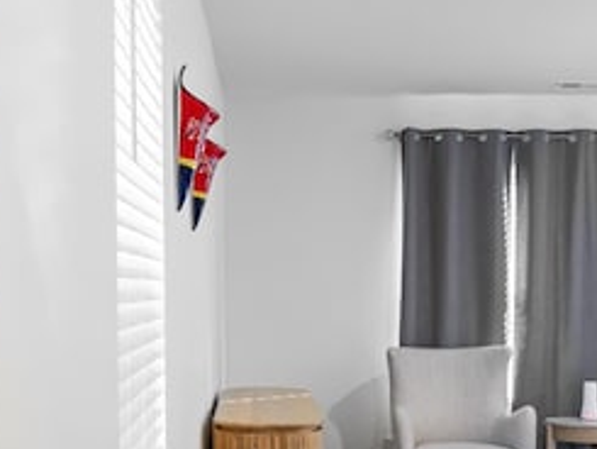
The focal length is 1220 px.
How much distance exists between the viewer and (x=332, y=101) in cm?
753

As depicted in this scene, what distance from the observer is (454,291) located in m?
7.23

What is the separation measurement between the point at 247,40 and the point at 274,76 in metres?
1.03

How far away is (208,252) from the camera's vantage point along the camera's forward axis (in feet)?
17.5

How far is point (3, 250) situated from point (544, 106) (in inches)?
259

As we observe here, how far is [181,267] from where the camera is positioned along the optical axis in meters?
3.85

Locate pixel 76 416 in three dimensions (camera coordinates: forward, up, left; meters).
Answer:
(1.70, -0.26, 0.30)

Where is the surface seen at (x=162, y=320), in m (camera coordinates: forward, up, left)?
(3.33, -0.26, 0.36)

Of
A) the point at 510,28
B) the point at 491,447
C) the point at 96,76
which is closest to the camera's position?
the point at 96,76

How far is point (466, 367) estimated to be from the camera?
699 centimetres

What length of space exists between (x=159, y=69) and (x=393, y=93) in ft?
13.7

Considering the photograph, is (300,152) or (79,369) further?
(300,152)

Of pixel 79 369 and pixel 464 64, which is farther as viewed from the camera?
pixel 464 64

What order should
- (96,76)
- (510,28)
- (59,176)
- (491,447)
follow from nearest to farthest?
1. (59,176)
2. (96,76)
3. (510,28)
4. (491,447)

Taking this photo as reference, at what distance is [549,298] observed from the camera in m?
7.25

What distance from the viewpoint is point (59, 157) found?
159 cm

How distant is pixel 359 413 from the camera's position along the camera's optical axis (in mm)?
7379

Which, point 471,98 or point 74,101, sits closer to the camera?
point 74,101

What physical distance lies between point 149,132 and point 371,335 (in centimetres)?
437

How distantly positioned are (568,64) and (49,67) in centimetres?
518

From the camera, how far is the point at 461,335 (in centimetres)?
723

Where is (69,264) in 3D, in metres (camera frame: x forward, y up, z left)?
(1.67, -0.05, 0.30)

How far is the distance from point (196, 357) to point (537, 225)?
3.34 metres
